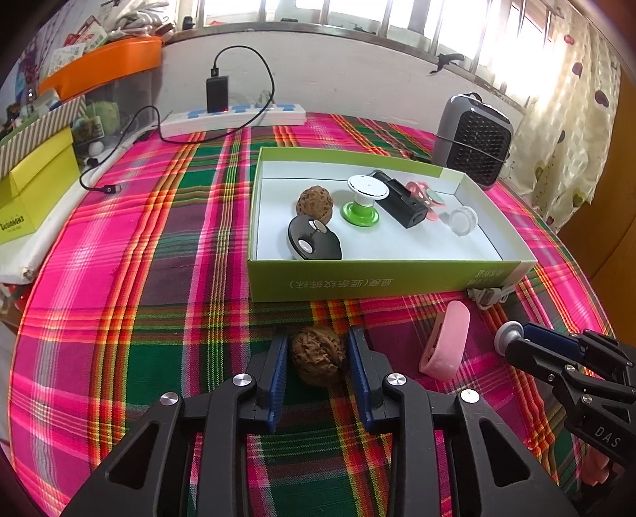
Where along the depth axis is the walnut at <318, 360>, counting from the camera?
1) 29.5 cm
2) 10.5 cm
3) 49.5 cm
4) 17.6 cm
2
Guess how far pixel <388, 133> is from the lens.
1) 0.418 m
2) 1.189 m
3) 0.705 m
1
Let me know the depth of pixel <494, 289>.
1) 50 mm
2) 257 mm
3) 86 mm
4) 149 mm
4
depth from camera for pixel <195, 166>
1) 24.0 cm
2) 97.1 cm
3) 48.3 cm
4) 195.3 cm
1
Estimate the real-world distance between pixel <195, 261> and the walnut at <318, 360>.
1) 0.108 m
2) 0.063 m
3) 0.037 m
1
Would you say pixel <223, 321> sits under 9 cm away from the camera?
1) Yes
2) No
2
